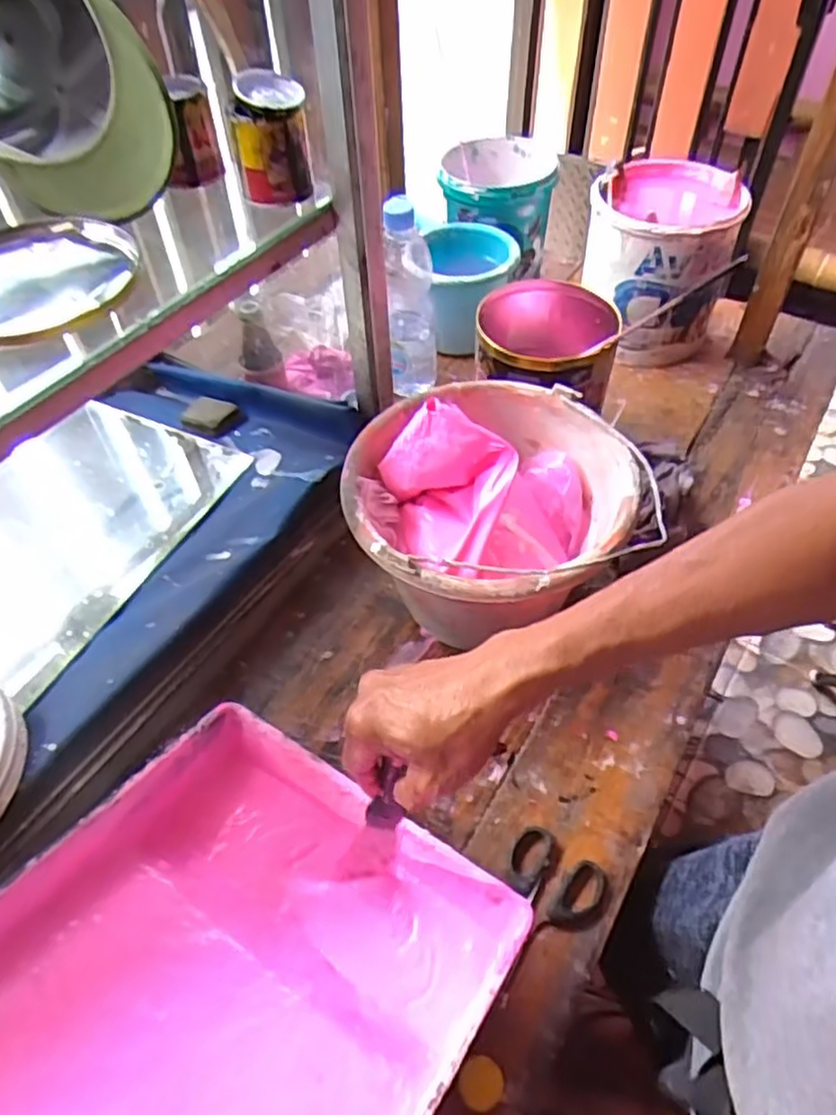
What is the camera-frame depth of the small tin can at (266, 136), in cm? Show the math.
Opposite edges: (265, 68), (277, 206)
True size across the line of sight: about 10.5 cm
Apparent size = sqrt((277 - 265)^2 + (206 - 68)^2) = 139 px
Focal length: about 700 px
Distance = focal length * true size / apparent size = 700 * 10.5 / 139 = 52.9 cm
